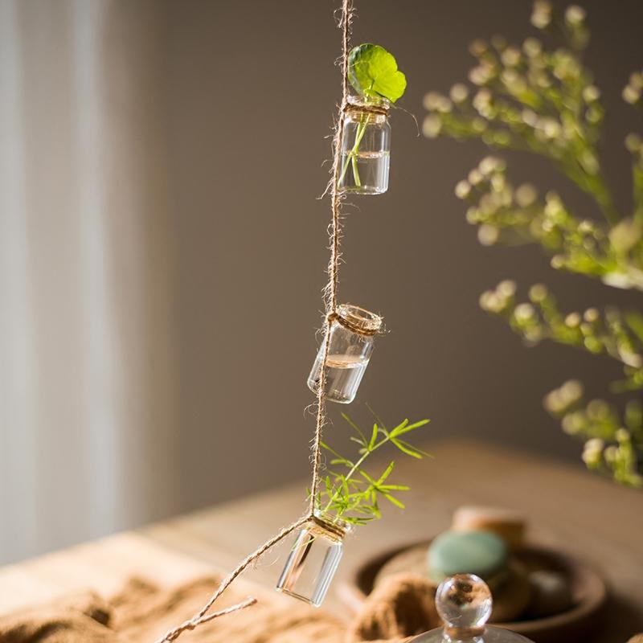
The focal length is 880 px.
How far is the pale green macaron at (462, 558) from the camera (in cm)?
77.5
